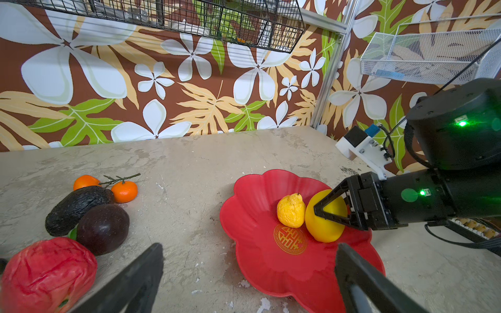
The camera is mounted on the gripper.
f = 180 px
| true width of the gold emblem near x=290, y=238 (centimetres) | 6.0 |
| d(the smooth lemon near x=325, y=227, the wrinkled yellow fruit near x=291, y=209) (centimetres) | 6.0 |
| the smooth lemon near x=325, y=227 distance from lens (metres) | 0.290 |
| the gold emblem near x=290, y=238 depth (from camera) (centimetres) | 31.6 |
